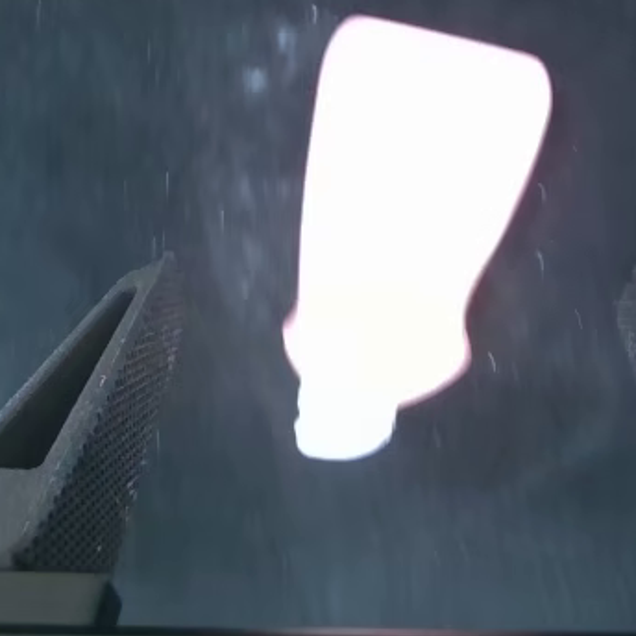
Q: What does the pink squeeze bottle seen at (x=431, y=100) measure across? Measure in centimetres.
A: Somewhere near 4.7 cm.
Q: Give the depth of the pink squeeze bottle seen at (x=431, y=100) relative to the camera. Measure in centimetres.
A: About 12.8 cm.
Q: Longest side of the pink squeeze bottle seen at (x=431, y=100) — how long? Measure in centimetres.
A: 11.2 cm end to end.
